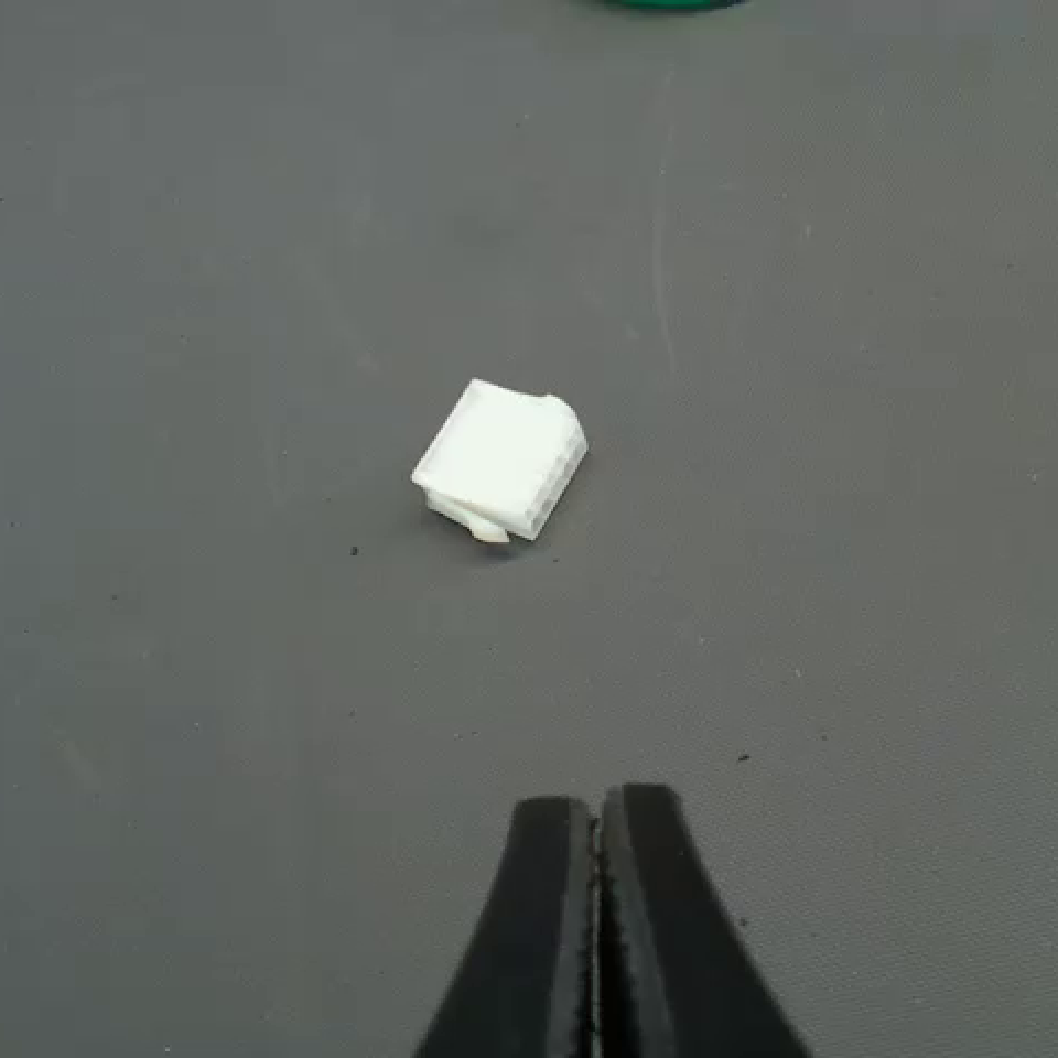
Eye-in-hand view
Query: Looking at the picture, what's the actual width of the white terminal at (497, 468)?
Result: about 0.027 metres
